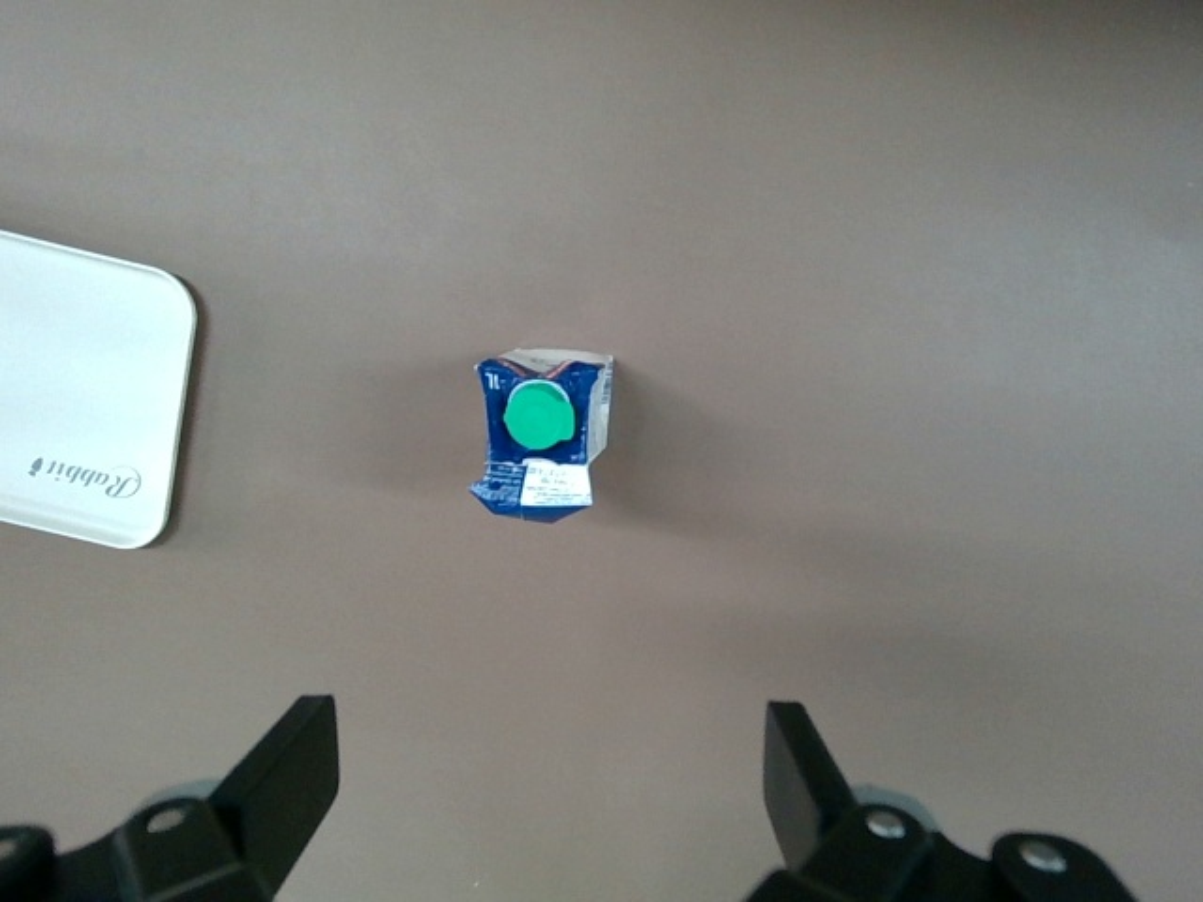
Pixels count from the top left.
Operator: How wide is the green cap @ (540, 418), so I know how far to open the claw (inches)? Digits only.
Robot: 1.3
